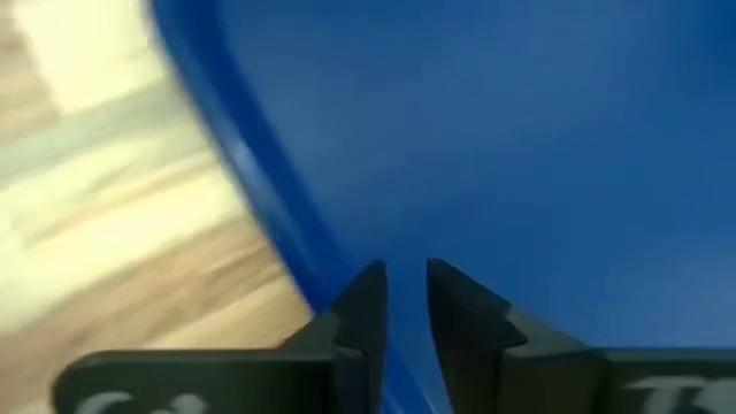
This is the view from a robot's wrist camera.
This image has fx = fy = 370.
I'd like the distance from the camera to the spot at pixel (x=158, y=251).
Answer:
That's 0.14 m.
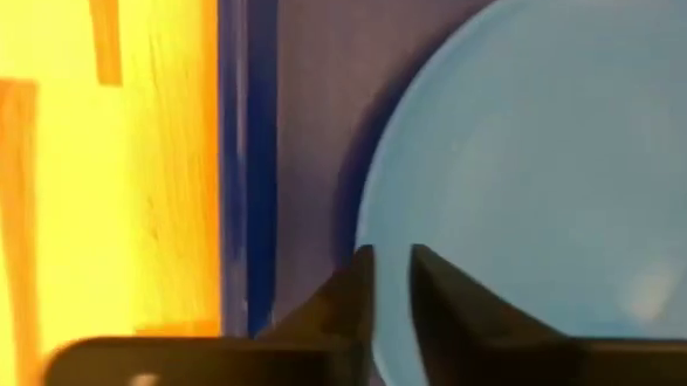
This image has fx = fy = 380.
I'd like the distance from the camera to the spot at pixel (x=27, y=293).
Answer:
That's 0.14 m.
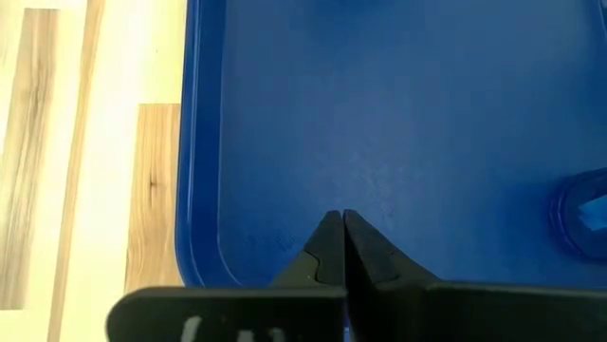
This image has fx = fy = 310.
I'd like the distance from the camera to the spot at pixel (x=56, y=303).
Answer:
That's 0.19 m.
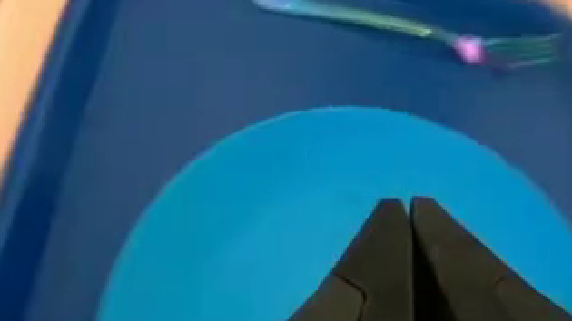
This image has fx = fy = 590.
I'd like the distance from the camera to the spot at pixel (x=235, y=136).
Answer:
That's 0.29 m.
